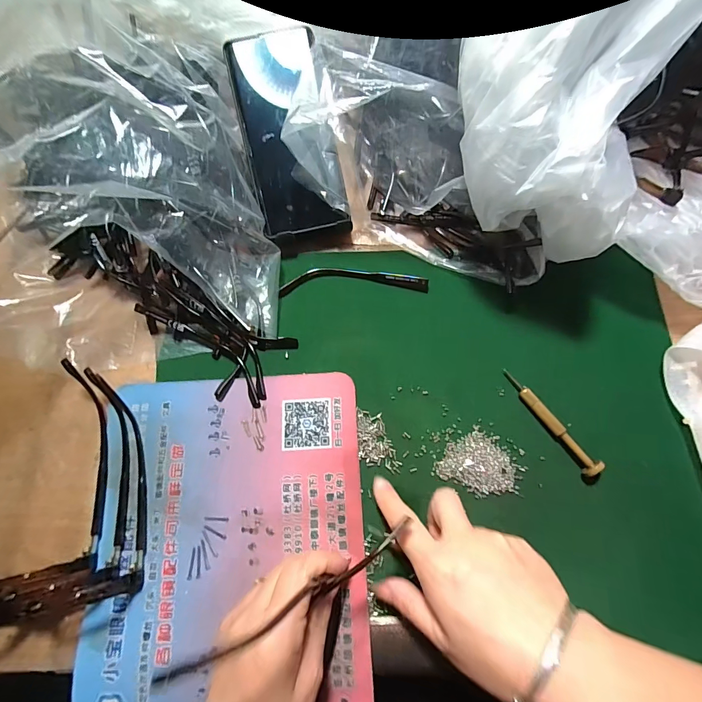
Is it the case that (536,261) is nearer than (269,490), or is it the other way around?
(269,490)

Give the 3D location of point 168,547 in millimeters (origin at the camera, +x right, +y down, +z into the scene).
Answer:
(-133, 143, 274)

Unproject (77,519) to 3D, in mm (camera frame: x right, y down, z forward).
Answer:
(-209, 129, 286)

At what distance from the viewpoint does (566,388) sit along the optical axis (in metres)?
0.298

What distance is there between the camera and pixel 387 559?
0.269m

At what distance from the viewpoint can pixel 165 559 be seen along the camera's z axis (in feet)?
0.890

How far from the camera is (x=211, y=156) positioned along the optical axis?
0.276 metres

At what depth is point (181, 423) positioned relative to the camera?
0.299 metres

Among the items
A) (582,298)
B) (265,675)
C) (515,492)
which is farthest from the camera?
(582,298)

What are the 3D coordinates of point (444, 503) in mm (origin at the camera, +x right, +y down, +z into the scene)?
(63, 102, 251)

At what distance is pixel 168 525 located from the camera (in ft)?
0.909

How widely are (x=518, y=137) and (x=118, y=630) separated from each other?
0.423 metres

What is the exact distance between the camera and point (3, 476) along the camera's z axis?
0.964 feet

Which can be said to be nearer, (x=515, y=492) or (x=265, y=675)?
(x=265, y=675)

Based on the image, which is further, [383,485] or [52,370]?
[52,370]

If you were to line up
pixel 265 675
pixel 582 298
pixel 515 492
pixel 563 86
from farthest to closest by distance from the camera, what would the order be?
1. pixel 582 298
2. pixel 515 492
3. pixel 563 86
4. pixel 265 675

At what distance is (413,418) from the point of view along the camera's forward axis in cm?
29.7

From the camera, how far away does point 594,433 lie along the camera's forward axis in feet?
0.944

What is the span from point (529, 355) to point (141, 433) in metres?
0.319

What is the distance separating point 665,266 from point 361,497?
0.939 ft

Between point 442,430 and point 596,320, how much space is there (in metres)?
0.159

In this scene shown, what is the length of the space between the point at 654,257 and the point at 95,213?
0.404 m

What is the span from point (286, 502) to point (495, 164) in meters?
0.276
